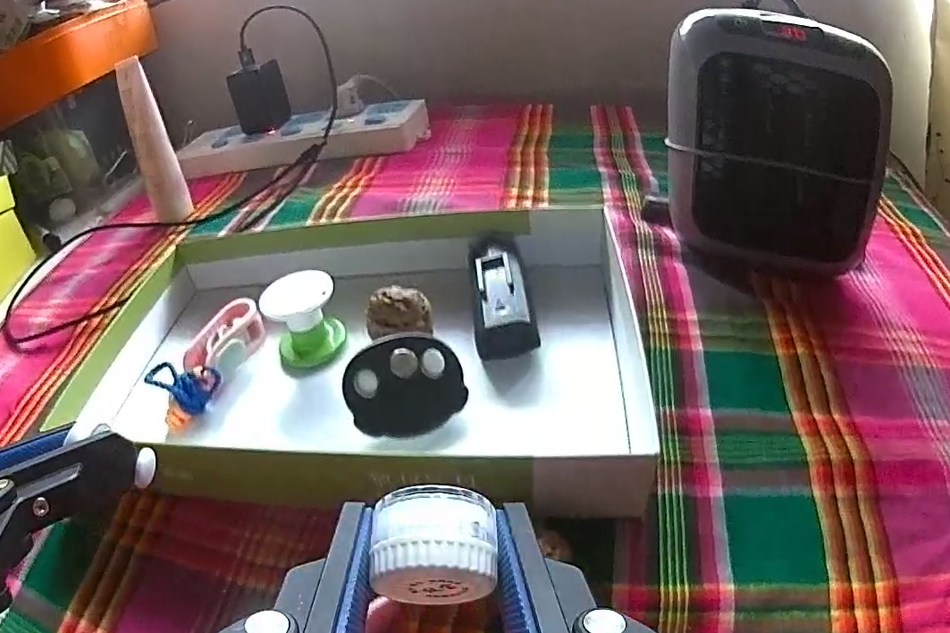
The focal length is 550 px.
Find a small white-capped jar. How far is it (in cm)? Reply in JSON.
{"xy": [432, 552], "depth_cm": 10.2}
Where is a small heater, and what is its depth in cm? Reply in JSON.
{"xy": [777, 140], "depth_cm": 20.0}
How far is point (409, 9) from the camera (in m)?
0.48
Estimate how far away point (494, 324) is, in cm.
22.2
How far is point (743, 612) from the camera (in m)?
0.14
